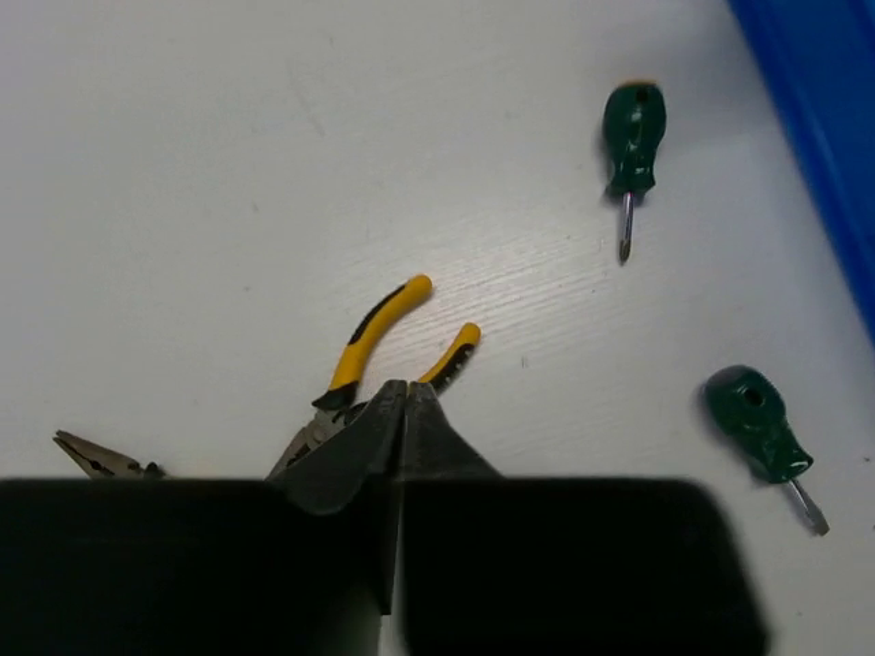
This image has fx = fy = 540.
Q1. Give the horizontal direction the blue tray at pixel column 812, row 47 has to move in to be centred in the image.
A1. left

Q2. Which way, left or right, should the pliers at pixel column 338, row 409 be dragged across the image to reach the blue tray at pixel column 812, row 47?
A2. right

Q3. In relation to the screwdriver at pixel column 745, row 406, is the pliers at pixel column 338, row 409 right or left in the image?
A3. left

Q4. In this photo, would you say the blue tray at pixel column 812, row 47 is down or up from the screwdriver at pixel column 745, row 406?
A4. up

